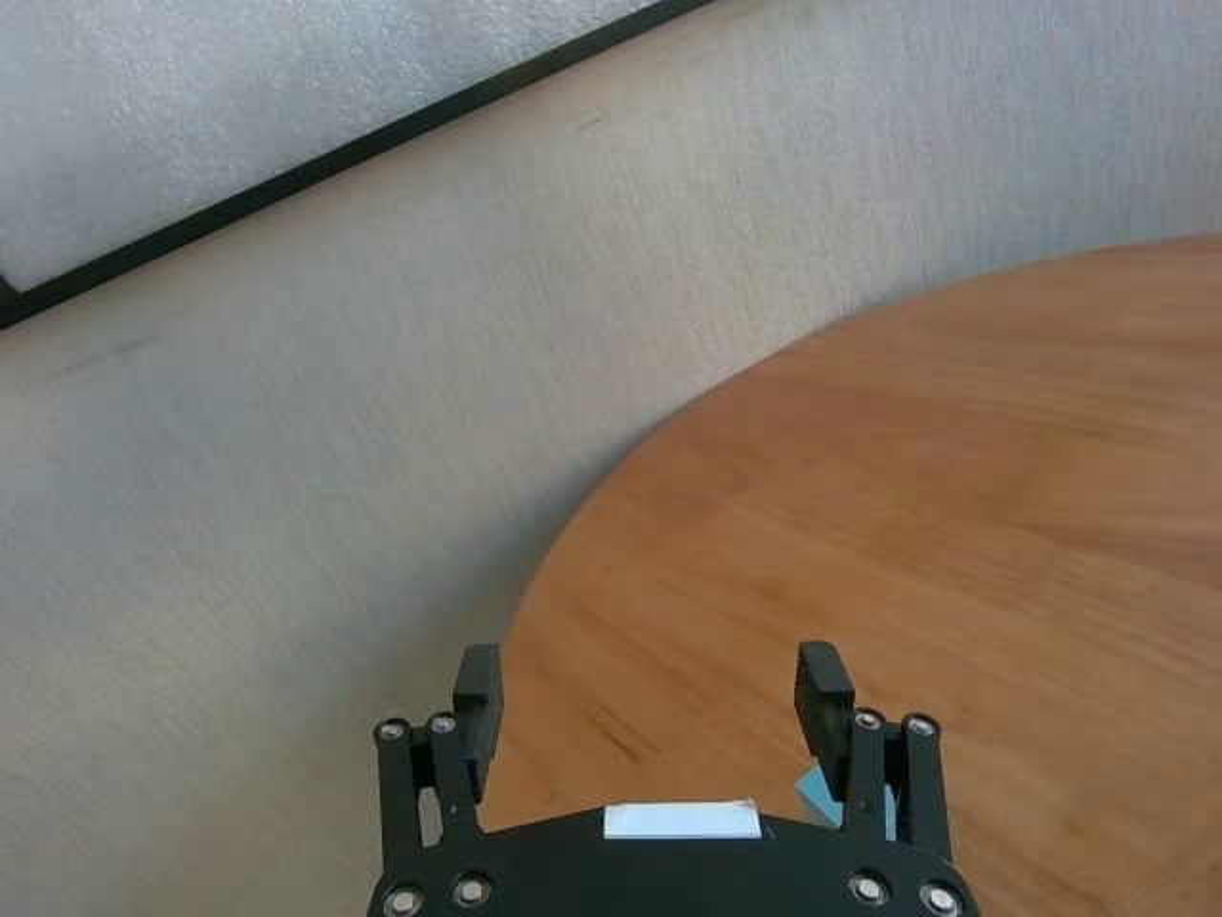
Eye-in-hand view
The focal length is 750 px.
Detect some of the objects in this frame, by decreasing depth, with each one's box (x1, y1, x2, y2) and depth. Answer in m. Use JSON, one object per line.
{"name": "black framed window", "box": [0, 0, 708, 327], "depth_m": 0.366}
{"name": "light blue object", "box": [796, 766, 895, 841], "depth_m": 0.242}

